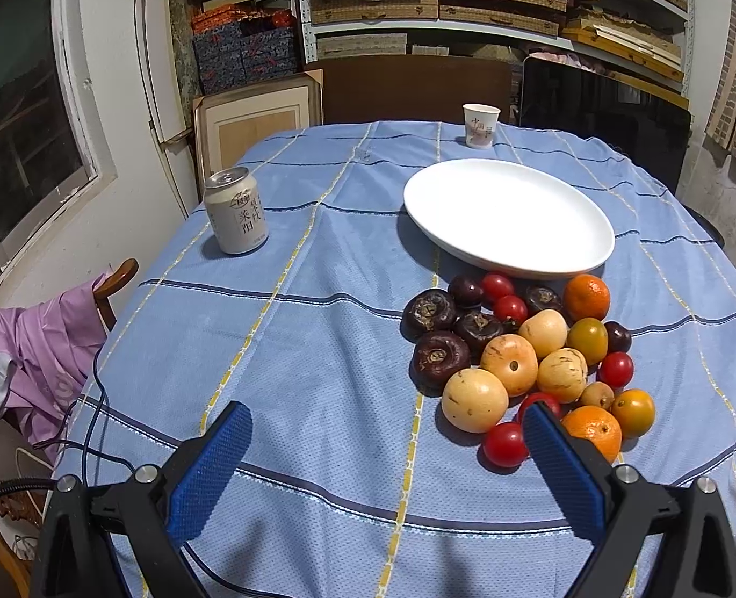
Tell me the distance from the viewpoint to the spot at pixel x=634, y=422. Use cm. 15.9 cm
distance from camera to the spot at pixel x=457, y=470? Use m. 0.180 m
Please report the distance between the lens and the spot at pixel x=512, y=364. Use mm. 204 mm
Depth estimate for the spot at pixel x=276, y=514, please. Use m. 0.163 m
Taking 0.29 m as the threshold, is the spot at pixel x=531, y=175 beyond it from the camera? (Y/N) Y
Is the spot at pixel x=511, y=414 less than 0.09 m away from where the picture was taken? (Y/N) N
